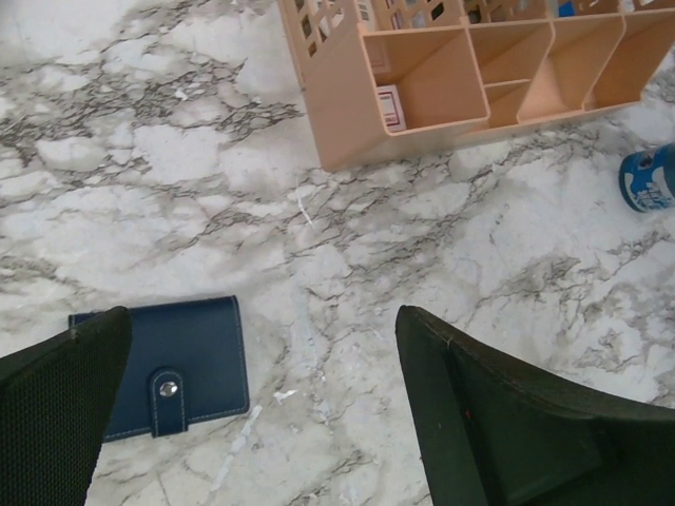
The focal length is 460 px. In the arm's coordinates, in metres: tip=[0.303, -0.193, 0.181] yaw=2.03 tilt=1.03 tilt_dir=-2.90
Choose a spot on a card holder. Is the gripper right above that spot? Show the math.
Card holder: at (184, 384)
Going straight down, the gripper lands at: (191, 314)
Gap right in the picture ≈ -0.005 m
Gap up in the picture ≈ -0.043 m
Picture right, in the arm's axes = (cos(yaw), sin(yaw)) = (cos(2.03), sin(2.03)) = (-0.443, 0.896)
Picture up, in the arm's axes = (-sin(yaw), cos(yaw)) = (-0.896, -0.443)
Move = gap right * picture right + gap up * picture up = -0.005 * (-0.443, 0.896) + (-0.043) * (-0.896, -0.443) = (0.041, 0.015) m
Target = tip + move = (0.303, -0.193) + (0.041, 0.015) = (0.344, -0.178) m
Distance to move = sqrt(0.041^2 + 0.015^2) = 0.044 m
Lined up (within 0.02 m)? 0.044 >= 0.02, so no
